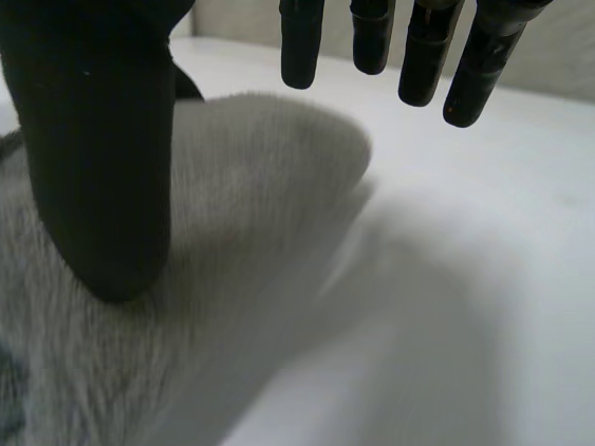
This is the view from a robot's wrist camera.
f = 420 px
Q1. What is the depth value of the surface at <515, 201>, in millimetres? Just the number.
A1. 287

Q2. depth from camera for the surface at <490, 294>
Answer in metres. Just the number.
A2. 0.212

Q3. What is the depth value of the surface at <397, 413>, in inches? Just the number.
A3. 6.3

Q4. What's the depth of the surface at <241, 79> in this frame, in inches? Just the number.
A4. 23.5

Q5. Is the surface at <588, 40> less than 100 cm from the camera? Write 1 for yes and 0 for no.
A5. 1

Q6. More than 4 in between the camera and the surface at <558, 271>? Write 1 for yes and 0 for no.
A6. 1

